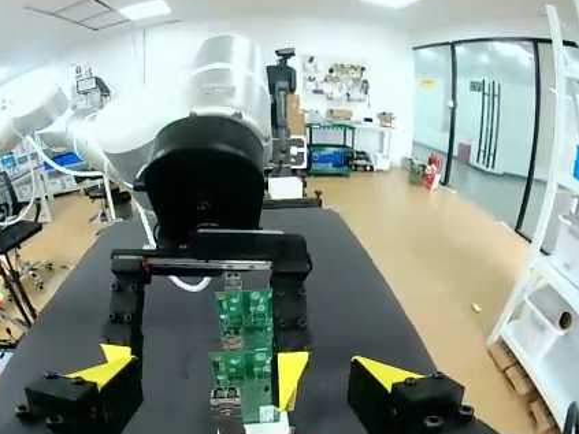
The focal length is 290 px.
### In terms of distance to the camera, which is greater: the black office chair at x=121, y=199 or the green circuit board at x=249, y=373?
The black office chair

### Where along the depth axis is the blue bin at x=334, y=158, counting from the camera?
3585 mm

